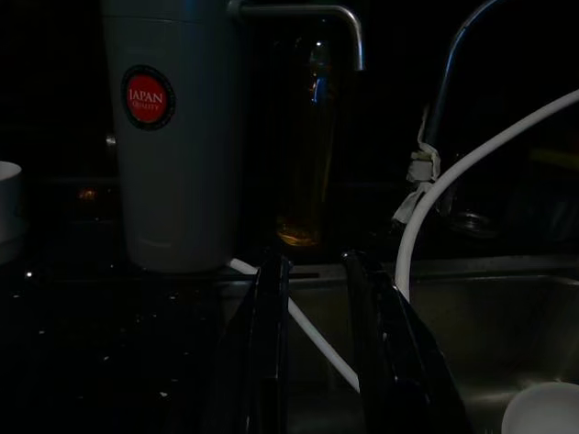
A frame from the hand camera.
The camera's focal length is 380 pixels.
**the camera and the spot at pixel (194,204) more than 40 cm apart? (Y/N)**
N

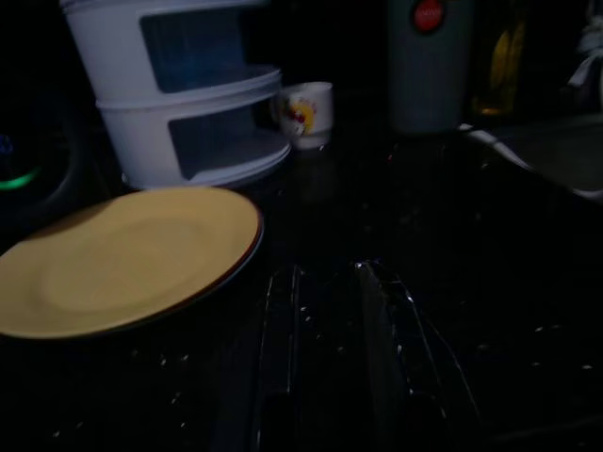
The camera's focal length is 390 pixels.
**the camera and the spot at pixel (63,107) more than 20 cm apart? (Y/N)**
Y

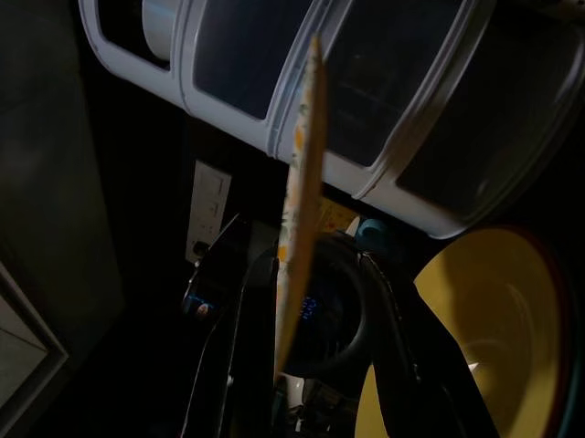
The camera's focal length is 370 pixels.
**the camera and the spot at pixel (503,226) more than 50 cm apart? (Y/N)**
N

